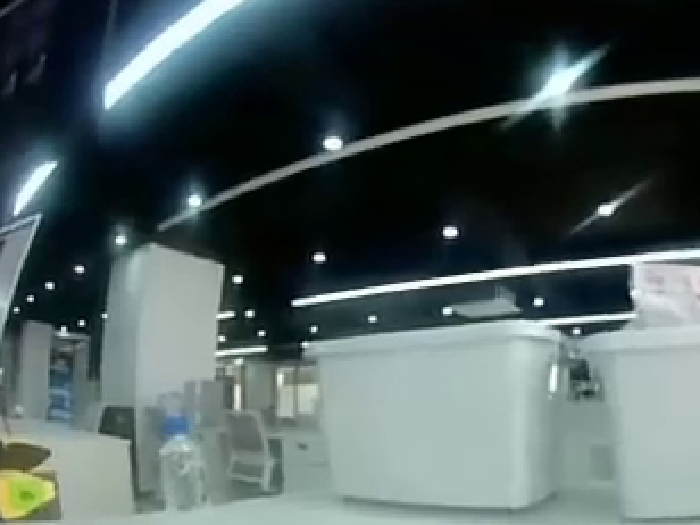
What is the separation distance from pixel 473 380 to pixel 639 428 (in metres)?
0.244

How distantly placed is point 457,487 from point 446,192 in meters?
3.666

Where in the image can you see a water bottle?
(180, 467)

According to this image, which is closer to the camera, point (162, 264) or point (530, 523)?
point (530, 523)

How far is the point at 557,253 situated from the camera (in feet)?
14.653

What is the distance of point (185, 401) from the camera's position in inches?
159.46

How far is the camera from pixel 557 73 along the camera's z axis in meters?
2.554

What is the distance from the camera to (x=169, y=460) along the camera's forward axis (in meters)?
0.522

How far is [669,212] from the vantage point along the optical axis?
139.78 inches

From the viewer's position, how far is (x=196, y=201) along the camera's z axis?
4.370 meters

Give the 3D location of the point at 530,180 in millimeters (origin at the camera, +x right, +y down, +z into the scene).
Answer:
(1424, -694, 3689)

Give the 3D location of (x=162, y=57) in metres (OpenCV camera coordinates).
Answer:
(-1.079, -1.081, 2.284)

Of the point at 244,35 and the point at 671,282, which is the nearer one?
the point at 671,282

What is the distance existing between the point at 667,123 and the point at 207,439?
4232 millimetres

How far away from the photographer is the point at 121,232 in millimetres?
4939

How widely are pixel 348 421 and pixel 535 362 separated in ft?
1.067

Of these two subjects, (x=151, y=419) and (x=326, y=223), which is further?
(x=326, y=223)

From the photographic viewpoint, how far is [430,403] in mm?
682
